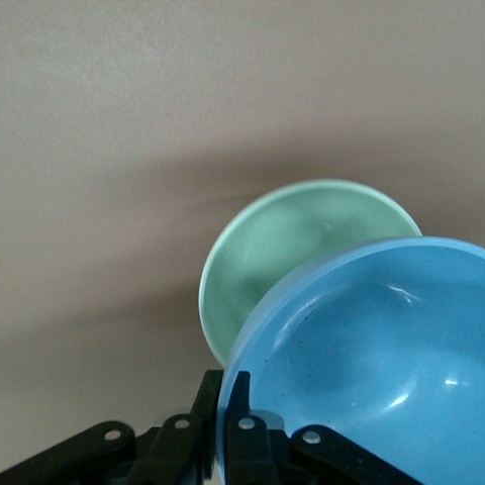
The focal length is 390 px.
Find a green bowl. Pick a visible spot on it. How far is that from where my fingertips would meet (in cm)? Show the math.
Where the fingertips would meet: pixel (225, 394), depth ~ 16.4 cm
Green bowl: pixel (305, 219), depth ~ 24.0 cm
Forward = object depth - fingertip depth = 24.0 - 16.4 = 7.6 cm
Right of the fingertips ~ 4.4 cm
Down from the fingertips ~ -7.9 cm
Distance = sqrt(forward**2 + right**2 + down**2) = sqrt(7.6**2 + 4.4**2 + (-7.9)**2) = 11.8 cm
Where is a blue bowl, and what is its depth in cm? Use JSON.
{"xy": [415, 346], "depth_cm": 17.4}
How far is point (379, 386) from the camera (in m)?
0.180
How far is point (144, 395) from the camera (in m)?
0.287
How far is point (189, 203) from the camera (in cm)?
24.4
